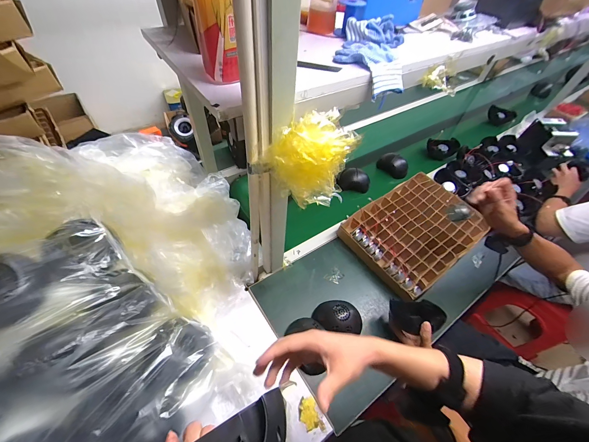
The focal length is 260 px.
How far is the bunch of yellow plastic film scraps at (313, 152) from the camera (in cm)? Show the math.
Endpoints: (285, 190), (354, 132)
Physical size ≈ 14.2 cm
Size in pixels = √((354 − 285)² + (190 − 132)²) = 90 px
Depth = focal length × physical size / size in pixels = 260 × 14.2 / 90 = 41.0 cm
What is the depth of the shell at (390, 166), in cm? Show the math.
Endpoints: (380, 157), (407, 174)
Physical size ≈ 13.6 cm
Size in pixels = √((407 − 380)² + (174 − 157)²) = 32 px
Depth = focal length × physical size / size in pixels = 260 × 13.6 / 32 = 110.5 cm
